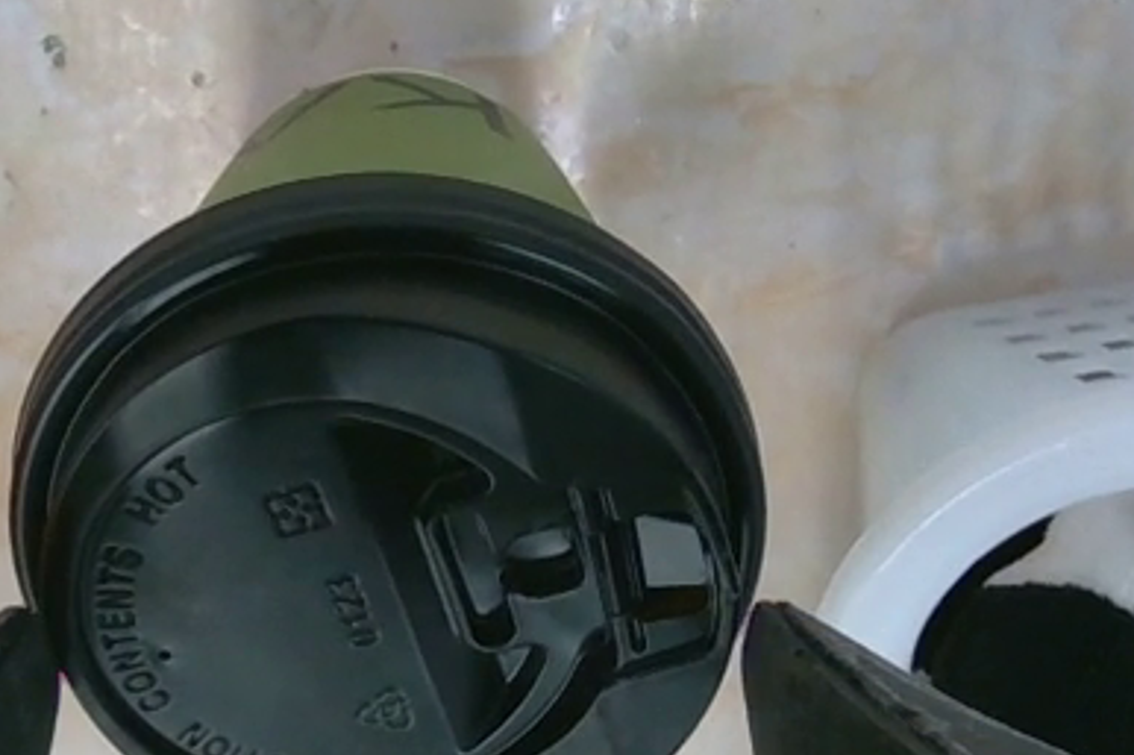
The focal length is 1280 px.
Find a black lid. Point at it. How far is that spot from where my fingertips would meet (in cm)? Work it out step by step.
Where the fingertips would meet: pixel (398, 628), depth ~ 14.9 cm
Black lid: pixel (392, 471), depth ~ 13.0 cm
Ahead = object depth - fingertip depth = 13.0 - 14.9 = -1.9 cm
Right of the fingertips ~ 0.0 cm
Down from the fingertips ~ -1.9 cm
Distance = sqrt(ahead**2 + right**2 + down**2) = sqrt((-1.9)**2 + 0.0**2 + (-1.9)**2) = 2.7 cm
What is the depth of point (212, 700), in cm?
14.7
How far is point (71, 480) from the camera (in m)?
0.13
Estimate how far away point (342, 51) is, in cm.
22.8
